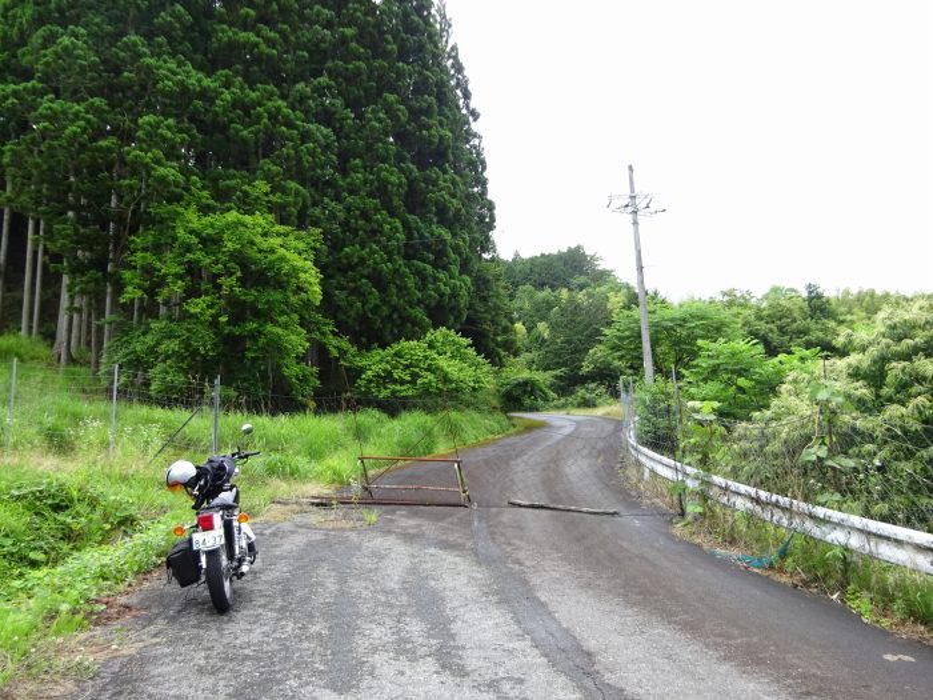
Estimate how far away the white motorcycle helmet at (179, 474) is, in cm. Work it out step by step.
Opposite edges: (165, 474), (196, 474)
Actual size ≈ 24.8 cm
Size in pixels = 196 - 165 = 31 px
Focal length ≈ 600 px
Depth = focal length * actual size / size in pixels = 600 * 24.8 / 31 = 480.0 cm
